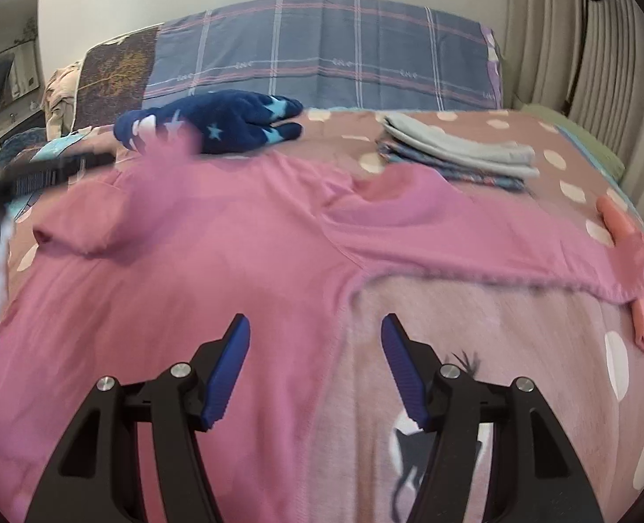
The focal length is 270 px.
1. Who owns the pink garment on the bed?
Can't tell from the photo.
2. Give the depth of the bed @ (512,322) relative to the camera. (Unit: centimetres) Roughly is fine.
17 centimeters
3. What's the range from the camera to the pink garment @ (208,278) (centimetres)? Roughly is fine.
21 centimeters
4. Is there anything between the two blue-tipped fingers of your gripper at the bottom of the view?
No, they're open and not gripping anything.
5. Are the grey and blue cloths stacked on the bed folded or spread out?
Folded.
